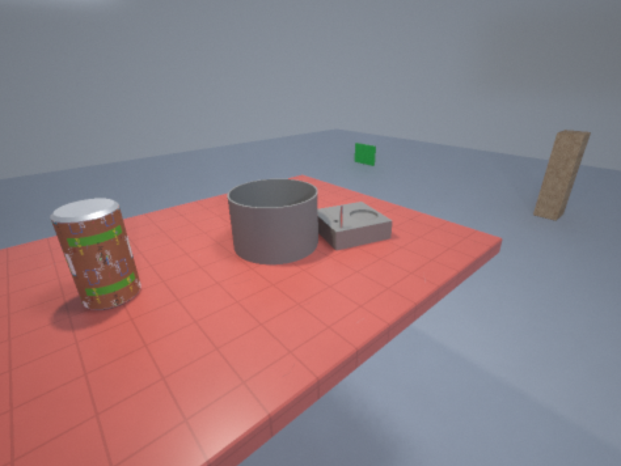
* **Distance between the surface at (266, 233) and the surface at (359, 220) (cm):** 16.6
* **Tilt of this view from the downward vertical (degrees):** 64
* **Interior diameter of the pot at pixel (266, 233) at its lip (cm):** 13.5
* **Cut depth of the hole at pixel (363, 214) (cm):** 0.6
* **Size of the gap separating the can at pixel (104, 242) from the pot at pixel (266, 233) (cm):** 13.8
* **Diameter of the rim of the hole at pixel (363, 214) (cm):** 4.9
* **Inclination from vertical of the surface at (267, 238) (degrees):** 0
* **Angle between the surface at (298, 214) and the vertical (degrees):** 0
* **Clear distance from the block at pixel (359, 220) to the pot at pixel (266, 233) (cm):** 0.9
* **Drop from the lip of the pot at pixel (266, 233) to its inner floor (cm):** 8.8
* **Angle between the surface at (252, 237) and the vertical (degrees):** 0
